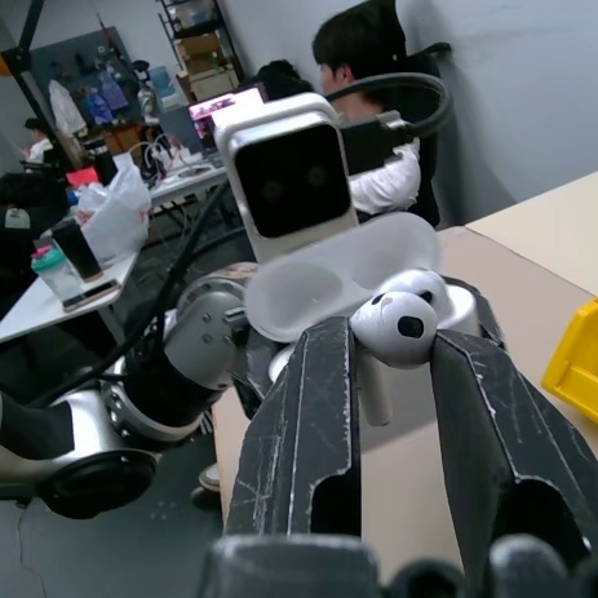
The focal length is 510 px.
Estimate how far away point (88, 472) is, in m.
0.298
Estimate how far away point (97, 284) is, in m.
1.435
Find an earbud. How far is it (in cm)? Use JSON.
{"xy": [394, 326], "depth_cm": 9.5}
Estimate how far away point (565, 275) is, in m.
0.543
